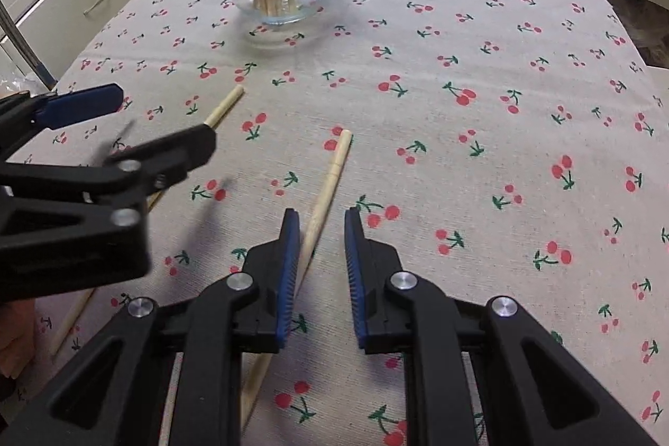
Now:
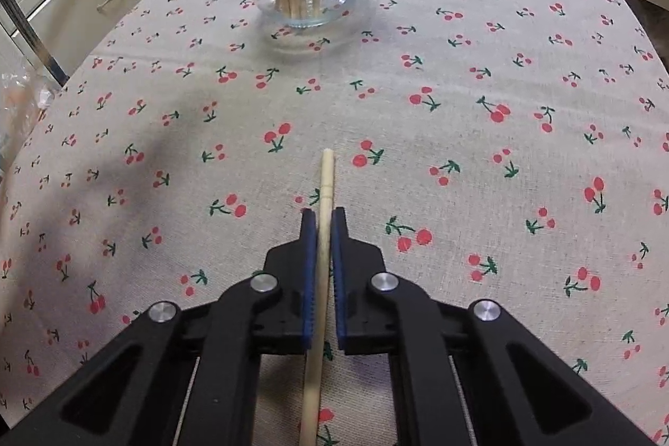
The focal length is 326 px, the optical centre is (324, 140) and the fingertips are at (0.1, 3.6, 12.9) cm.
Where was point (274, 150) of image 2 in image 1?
[251, 138]
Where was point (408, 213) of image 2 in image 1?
[376, 191]
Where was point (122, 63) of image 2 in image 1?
[109, 63]
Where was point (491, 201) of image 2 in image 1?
[457, 179]
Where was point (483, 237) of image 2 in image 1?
[450, 213]
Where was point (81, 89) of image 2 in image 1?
[71, 89]
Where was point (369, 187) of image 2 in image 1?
[340, 169]
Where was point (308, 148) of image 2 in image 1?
[282, 136]
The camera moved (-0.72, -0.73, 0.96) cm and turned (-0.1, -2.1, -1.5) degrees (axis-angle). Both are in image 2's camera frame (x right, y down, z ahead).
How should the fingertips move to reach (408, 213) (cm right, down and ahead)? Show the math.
Match in image 1: (376, 191)
Lens distortion: too large to triangulate
Depth by eye ≈ 12.7 cm
Right of the camera = (x − centre x) × depth ÷ focal length = (408 − 324) × 12.7 ÷ 326 = 3.3 cm
Down from the camera = (y − centre y) × depth ÷ focal length = (213 − 140) × 12.7 ÷ 326 = 2.8 cm
From the fingertips = (right, down, depth) − fingertips = (3.3, 2.8, 12.7) − (0.1, 3.6, 12.9) = (3.2, -0.8, -0.2) cm
Between the fingers? maybe
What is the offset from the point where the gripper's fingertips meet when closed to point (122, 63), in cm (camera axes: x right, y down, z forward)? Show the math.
Match in image 1: (109, 63)
Lens distortion: too large to triangulate
Depth by eye ≈ 23.5 cm
Right of the camera ≈ -17.4 cm
Down from the camera ≈ -6.7 cm
From the fingertips = (right, down, depth) − fingertips = (-17.4, -6.7, 23.5) − (0.1, 3.6, 12.9) = (-17.5, -10.3, 10.6) cm
Between the fingers? no
